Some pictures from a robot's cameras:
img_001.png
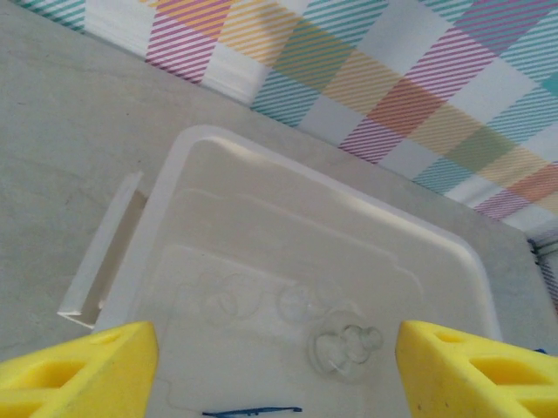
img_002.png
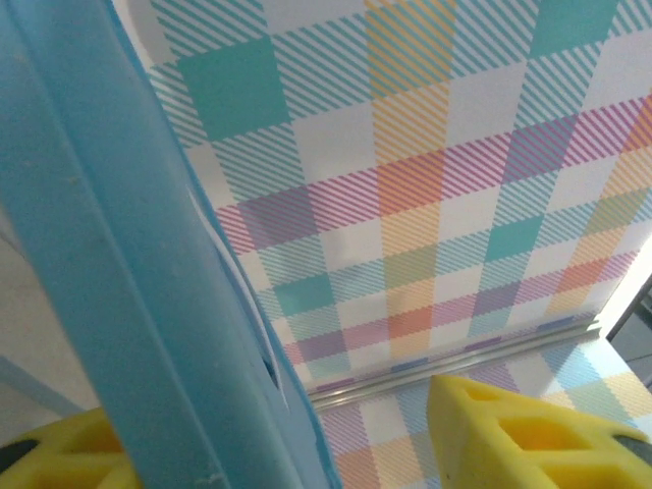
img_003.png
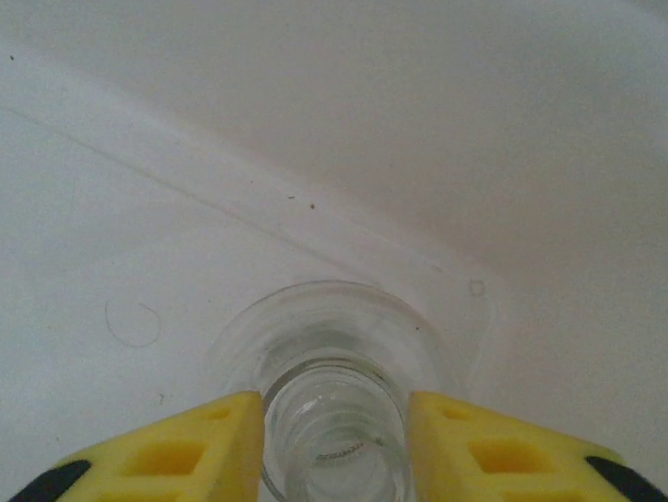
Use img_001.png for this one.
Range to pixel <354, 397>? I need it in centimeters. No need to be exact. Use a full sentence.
Pixel <354, 397> is at a depth of 40 cm.
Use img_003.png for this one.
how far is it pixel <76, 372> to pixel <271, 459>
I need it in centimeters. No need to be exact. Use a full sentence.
As the crow flies, pixel <76, 372> to pixel <271, 459> is 10 cm.
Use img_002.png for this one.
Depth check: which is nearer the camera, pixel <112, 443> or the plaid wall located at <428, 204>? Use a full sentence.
Measured from the camera, the closer of pixel <112, 443> and the plaid wall located at <428, 204> is pixel <112, 443>.
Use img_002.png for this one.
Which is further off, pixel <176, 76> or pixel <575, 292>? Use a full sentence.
When pixel <176, 76> and pixel <575, 292> are compared by camera distance, the farther is pixel <575, 292>.
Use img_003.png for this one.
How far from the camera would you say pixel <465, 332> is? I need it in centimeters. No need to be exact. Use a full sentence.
The camera is separated from pixel <465, 332> by 17 cm.
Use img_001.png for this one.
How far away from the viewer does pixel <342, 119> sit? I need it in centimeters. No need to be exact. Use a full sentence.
Along the camera's viewing axis, pixel <342, 119> is 58 cm out.
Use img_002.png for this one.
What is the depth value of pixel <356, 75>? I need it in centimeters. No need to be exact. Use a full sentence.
From the lens, pixel <356, 75> is about 40 cm away.
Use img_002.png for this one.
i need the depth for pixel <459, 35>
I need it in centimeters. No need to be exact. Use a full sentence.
The image puts pixel <459, 35> at a depth of 39 cm.
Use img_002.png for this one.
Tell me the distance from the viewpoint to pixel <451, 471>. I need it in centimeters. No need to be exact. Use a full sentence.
The camera is separated from pixel <451, 471> by 8 cm.
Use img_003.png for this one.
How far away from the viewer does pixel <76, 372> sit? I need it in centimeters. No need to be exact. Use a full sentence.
The camera depth at pixel <76, 372> is 16 cm.
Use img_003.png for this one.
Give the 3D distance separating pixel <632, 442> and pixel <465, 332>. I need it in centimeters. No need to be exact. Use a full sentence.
Between pixel <632, 442> and pixel <465, 332>, the distance is 8 cm.
